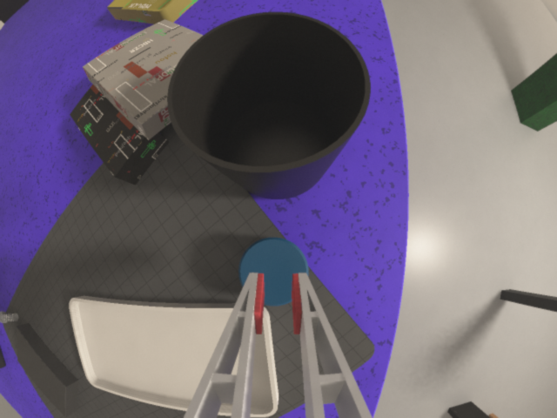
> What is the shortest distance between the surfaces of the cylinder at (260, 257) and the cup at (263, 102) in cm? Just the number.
2.2
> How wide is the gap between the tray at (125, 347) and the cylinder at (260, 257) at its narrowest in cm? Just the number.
0.6
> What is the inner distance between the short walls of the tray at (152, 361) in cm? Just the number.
16.1
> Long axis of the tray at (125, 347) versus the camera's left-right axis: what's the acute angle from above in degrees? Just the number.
5
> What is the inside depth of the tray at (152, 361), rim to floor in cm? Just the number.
1.0
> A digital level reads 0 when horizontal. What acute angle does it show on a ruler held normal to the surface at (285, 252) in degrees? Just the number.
90
